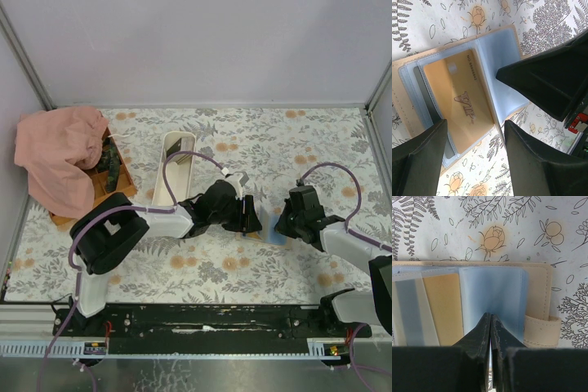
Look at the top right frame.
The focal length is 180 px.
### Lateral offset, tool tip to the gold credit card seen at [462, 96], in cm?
1.4 cm to the left

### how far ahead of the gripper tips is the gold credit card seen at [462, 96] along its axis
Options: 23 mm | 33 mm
33 mm

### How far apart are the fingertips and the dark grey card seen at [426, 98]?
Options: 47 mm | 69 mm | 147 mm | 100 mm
47 mm

